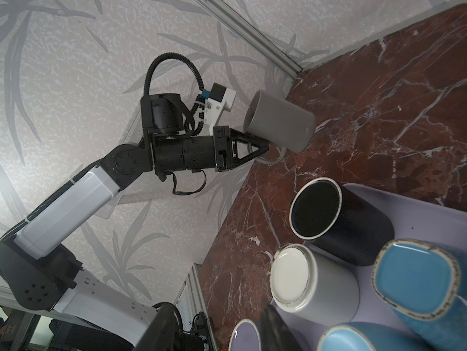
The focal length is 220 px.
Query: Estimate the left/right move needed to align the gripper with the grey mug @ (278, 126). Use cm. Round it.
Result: right by 11cm
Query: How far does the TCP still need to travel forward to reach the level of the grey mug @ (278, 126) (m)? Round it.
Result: around 0.32m
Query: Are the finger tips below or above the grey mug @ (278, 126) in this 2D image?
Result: below
